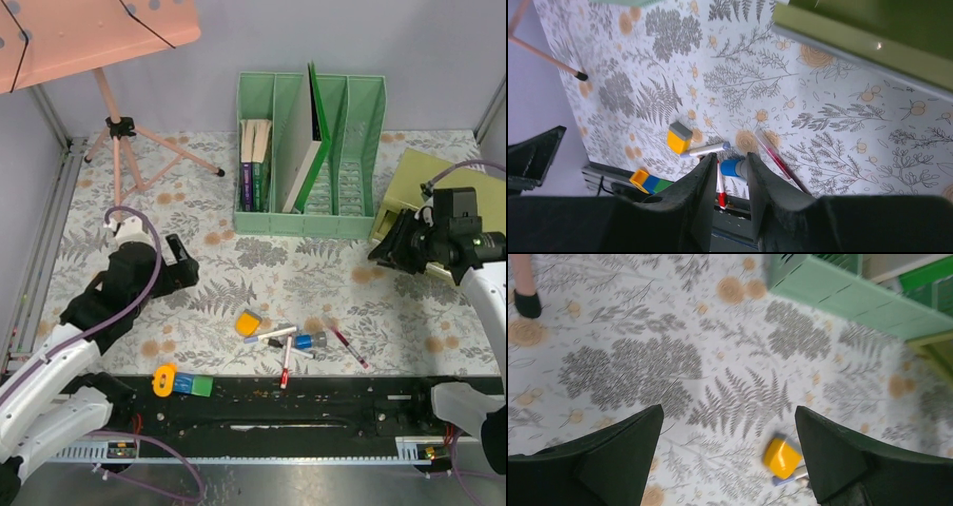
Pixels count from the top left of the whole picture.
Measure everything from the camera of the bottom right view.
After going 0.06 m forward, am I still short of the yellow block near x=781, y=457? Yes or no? No
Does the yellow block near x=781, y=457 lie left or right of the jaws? Right
